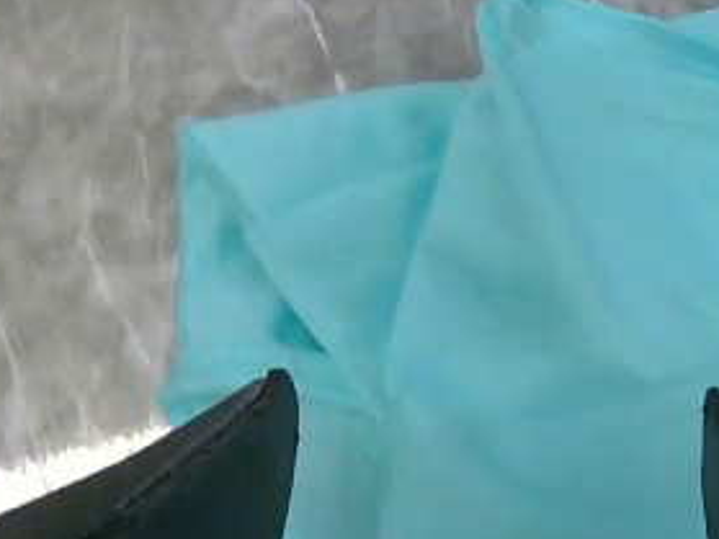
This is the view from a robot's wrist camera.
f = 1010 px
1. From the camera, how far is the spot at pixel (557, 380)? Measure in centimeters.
Approximately 31.9 cm.
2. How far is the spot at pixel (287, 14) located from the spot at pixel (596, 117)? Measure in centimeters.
Approximately 11.0 cm.
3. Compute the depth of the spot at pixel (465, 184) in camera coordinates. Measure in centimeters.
Approximately 32.4 cm.
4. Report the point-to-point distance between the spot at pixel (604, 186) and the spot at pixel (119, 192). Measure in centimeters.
Approximately 15.5 cm.
